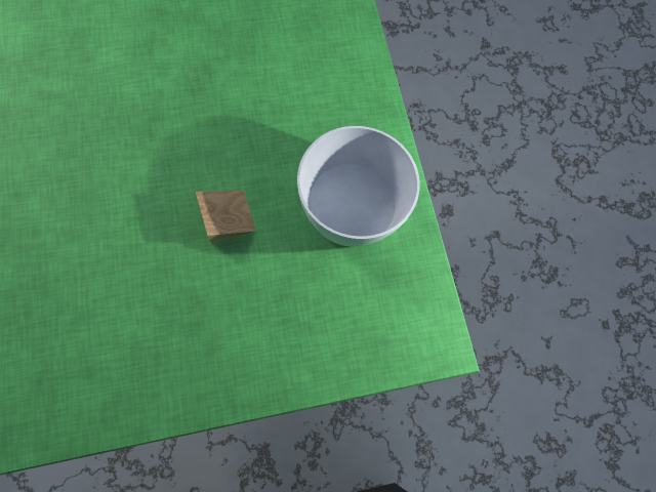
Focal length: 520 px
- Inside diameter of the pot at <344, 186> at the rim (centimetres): 14.5
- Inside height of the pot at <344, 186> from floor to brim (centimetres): 7.4
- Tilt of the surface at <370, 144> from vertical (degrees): 9
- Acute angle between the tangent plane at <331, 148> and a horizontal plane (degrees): 80
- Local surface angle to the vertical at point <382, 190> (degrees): 90
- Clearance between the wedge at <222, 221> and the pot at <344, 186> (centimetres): 7.2
